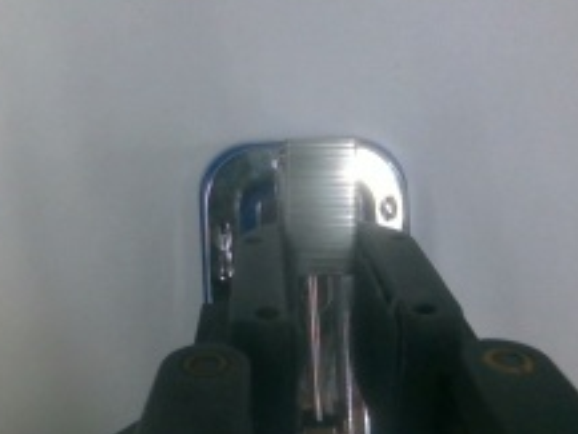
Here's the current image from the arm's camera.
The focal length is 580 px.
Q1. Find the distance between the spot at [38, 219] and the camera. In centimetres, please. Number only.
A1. 16.6

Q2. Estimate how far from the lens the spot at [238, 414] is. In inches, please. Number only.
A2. 2.4

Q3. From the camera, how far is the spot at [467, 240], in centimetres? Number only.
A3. 16.8

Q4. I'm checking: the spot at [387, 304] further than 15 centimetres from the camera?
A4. no

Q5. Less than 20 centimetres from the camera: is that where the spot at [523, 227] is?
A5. yes

